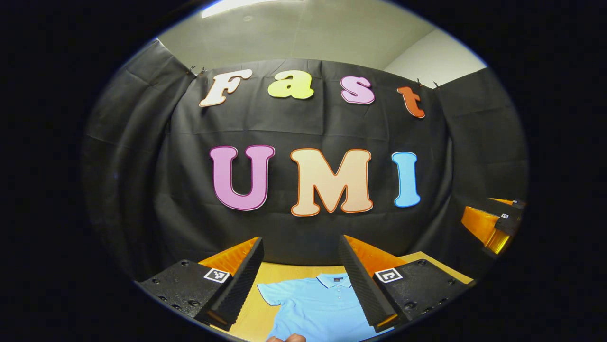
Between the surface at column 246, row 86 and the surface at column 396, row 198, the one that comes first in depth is the surface at column 396, row 198.
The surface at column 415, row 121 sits 62.2 cm from the camera.
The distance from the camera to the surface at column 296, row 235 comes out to 58.0 cm.
